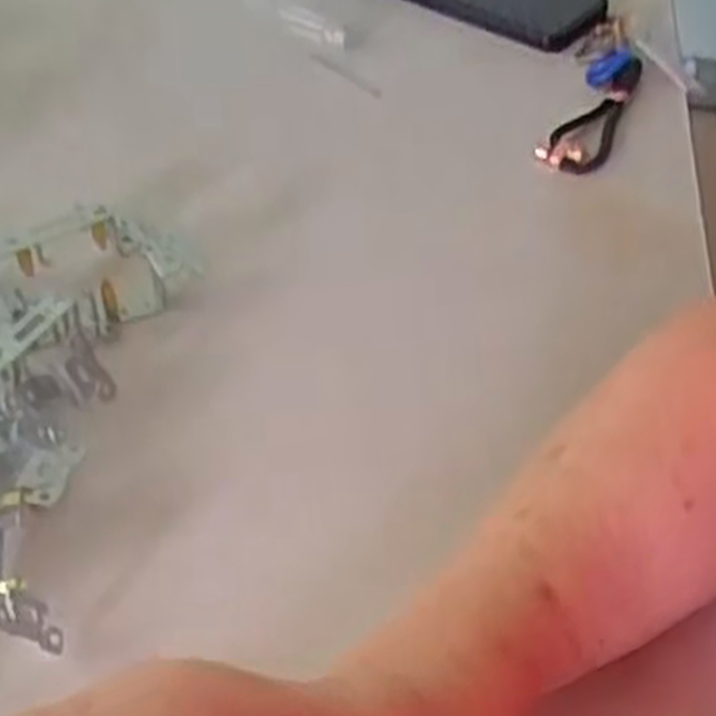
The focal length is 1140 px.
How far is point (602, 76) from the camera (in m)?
0.68
